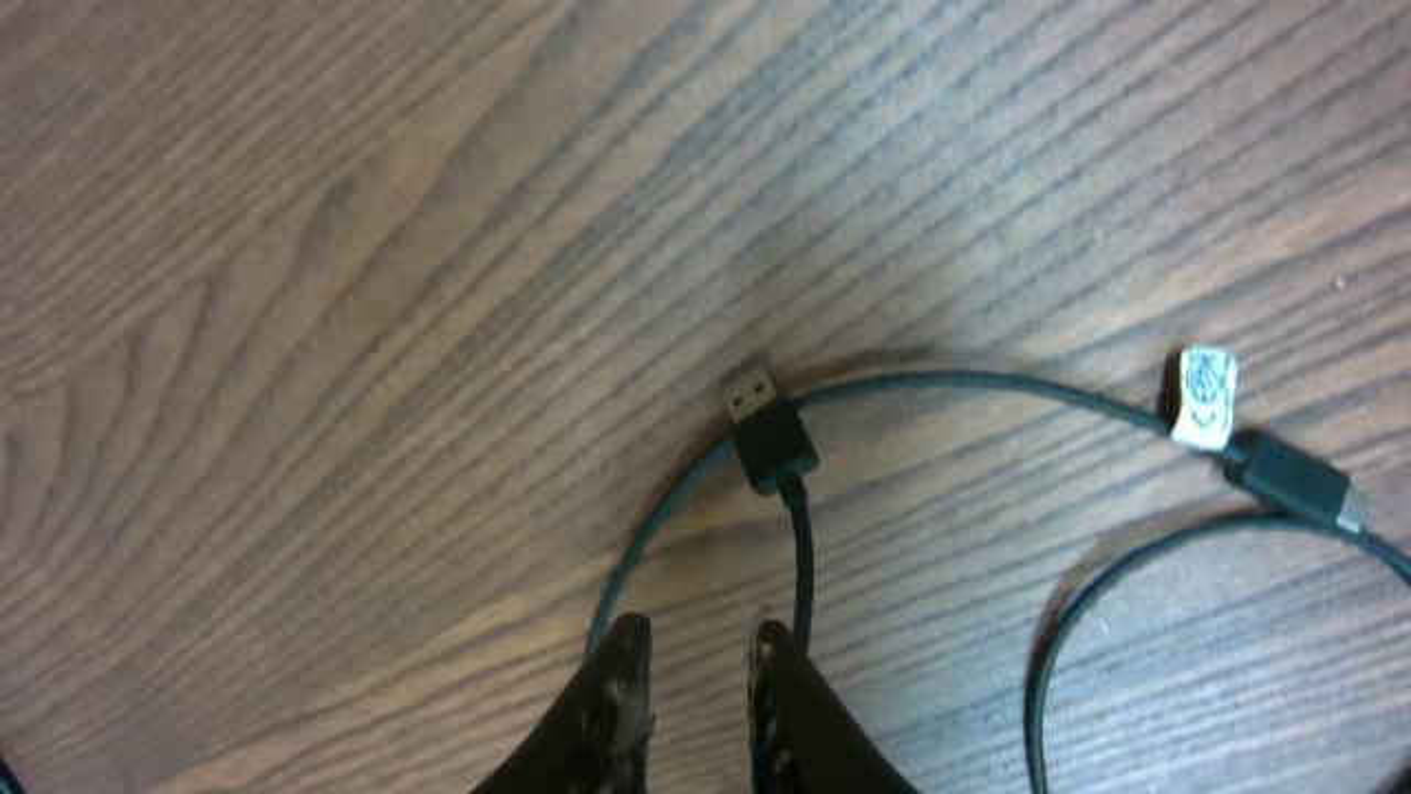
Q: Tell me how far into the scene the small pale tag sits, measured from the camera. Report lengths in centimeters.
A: 14.4 centimetres.
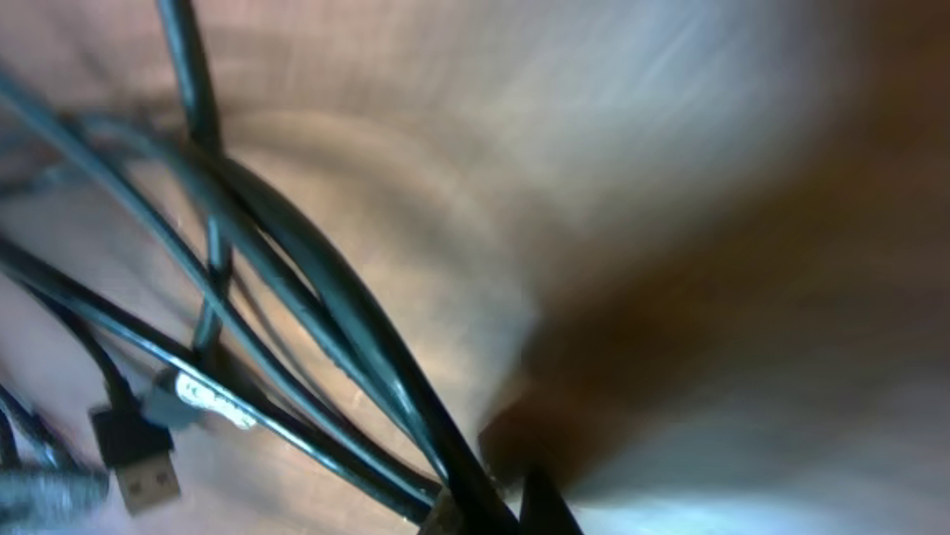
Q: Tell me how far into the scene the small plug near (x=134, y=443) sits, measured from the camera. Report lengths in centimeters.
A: 13.8 centimetres.
